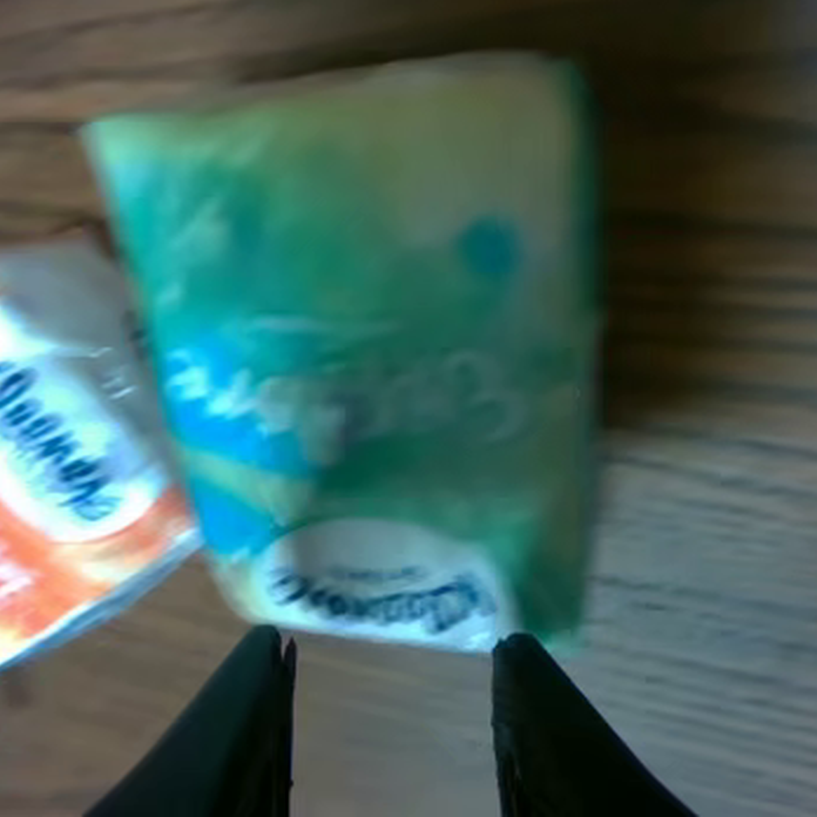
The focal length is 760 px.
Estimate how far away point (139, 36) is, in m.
0.108
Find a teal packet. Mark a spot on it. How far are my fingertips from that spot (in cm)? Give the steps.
Where the fingertips would meet: at (411, 671), depth ≈ 9.5 cm
Teal packet: at (350, 207), depth ≈ 7.8 cm
Ahead = object depth − fingertip depth = 7.8 − 9.5 = -1.7 cm
Right of the fingertips ≈ -0.6 cm
Down from the fingertips ≈ -5.4 cm
Total distance = √(ahead² + right² + down²) = √((-1.7)² + (-0.6)² + (-5.4)²) = 5.7 cm
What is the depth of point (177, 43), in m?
0.107
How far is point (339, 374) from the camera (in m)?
0.085
